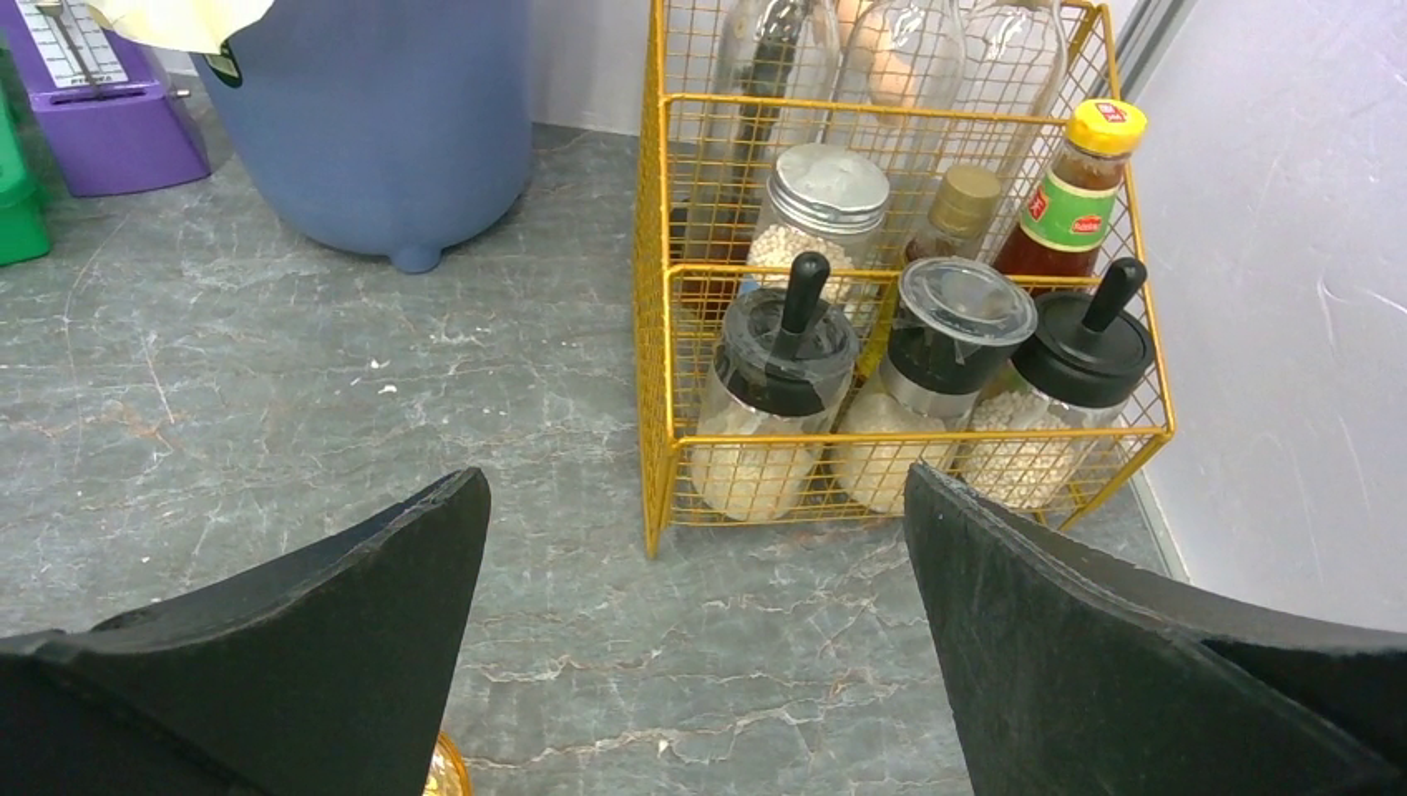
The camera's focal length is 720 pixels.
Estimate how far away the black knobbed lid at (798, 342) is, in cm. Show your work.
Real size ≈ 6.3 cm
Edge pixels: (729, 390), (840, 314)
Size in pixels = √((840 - 729)² + (390 - 314)²) = 135 px
Distance from the camera = focal length × real size / size in pixels = 720 × 6.3 / 135 = 33.6 cm
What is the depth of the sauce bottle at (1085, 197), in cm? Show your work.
Real size ≈ 3.6 cm
Edge pixels: (1043, 177), (1110, 210)
Size in pixels = √((1110 - 1043)² + (210 - 177)²) = 75 px
Distance from the camera = focal length × real size / size in pixels = 720 × 3.6 / 75 = 34.6 cm
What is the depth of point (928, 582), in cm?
13.4
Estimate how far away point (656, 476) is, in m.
0.372
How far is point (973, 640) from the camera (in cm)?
11.3
